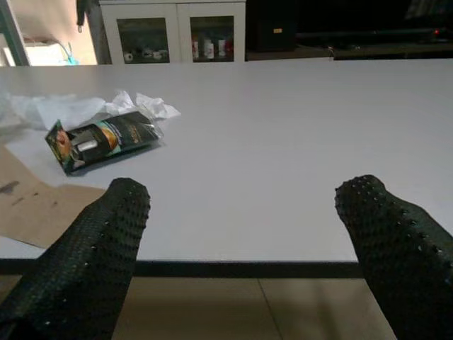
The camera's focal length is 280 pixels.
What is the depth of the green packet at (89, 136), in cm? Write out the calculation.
True span ≈ 9.4 cm
Edges: (52, 150), (146, 117)
Apparent span = √((146 − 52)² + (150 − 117)²) = 100 px
Distance = focal length × true span ÷ apparent span = 280 × 9.4 ÷ 100 = 26.3 cm
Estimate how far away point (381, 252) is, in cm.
7.6
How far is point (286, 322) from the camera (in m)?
0.79
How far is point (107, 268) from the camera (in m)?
0.07
